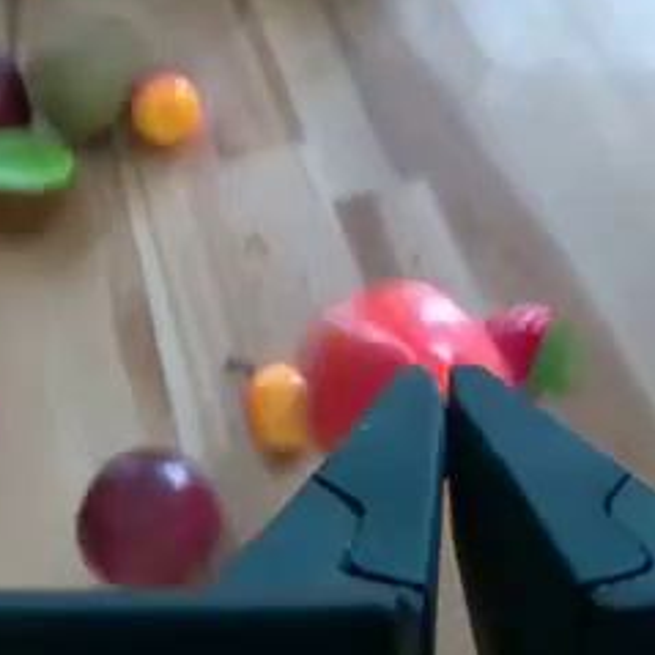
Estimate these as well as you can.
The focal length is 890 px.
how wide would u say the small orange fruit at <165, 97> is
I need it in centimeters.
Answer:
3.1 cm
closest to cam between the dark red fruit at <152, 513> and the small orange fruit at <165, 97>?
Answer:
The dark red fruit
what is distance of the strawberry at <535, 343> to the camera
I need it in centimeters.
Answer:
32.5 cm
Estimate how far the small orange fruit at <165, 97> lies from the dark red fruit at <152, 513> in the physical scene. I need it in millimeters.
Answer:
201 mm
